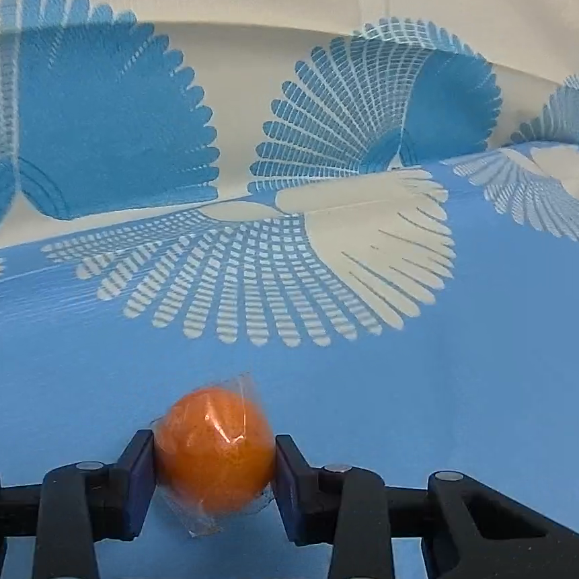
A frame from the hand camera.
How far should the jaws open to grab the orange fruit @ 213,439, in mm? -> 32 millimeters
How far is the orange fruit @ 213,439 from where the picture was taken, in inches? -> 4.9 inches
